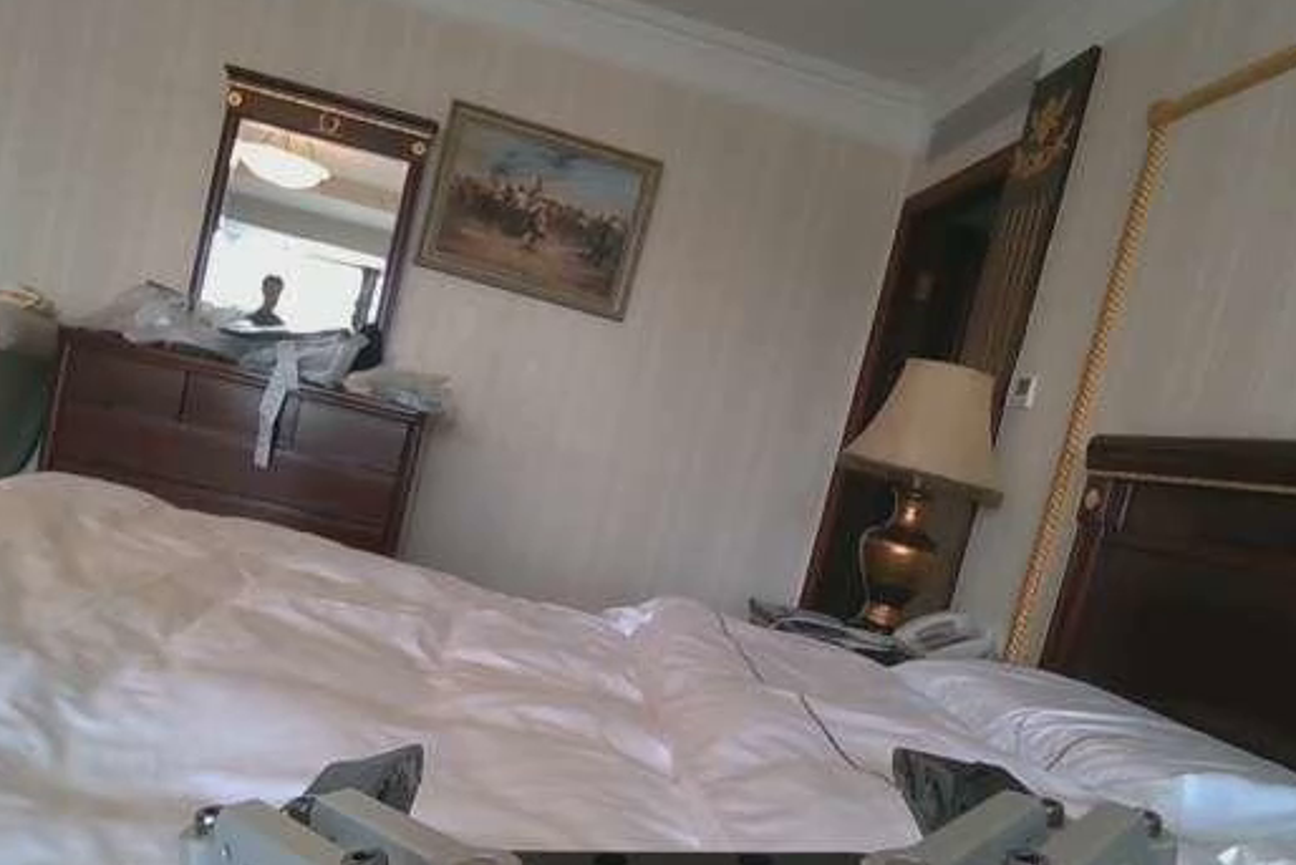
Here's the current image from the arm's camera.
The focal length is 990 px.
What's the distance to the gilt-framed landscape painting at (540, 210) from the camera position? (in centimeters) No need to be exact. 371
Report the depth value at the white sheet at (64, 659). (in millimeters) 879
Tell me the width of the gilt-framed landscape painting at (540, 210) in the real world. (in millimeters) 796
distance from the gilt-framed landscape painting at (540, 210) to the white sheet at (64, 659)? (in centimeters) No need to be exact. 314
